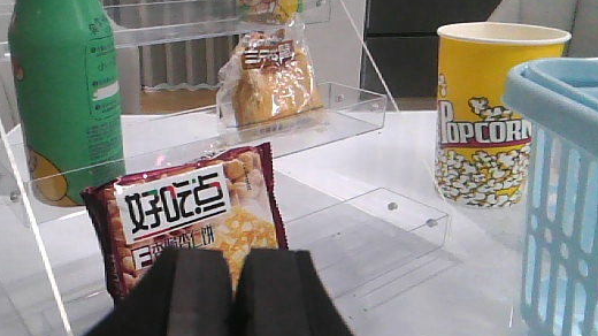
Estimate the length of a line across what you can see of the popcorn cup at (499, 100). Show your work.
Real size ~ 19.7 cm
Endpoints: (492, 207), (505, 23)
Apparent size = sqrt((505 - 492)**2 + (207 - 23)**2) = 184 px
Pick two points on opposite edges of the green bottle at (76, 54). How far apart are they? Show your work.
Real size ~ 6.4 cm
Endpoints: (12, 62), (116, 50)
Apparent size = sqrt((116 - 12)**2 + (62 - 50)**2) = 105 px
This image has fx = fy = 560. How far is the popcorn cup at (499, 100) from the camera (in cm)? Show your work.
Distance = focal length * real size / apparent size = 560 * 19.7 / 184 = 60.0 cm
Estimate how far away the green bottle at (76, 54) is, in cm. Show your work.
Distance = focal length * real size / apparent size = 560 * 6.4 / 105 = 34.1 cm
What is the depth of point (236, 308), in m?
0.10
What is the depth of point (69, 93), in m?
0.35
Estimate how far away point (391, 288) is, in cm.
46.4
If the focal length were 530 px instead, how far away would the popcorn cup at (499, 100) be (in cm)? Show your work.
Distance = focal length * real size / apparent size = 530 * 19.7 / 184 = 56.7 cm
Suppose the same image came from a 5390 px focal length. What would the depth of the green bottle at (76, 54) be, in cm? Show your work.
Distance = focal length * real size / apparent size = 5390 * 6.4 / 105 = 328.5 cm
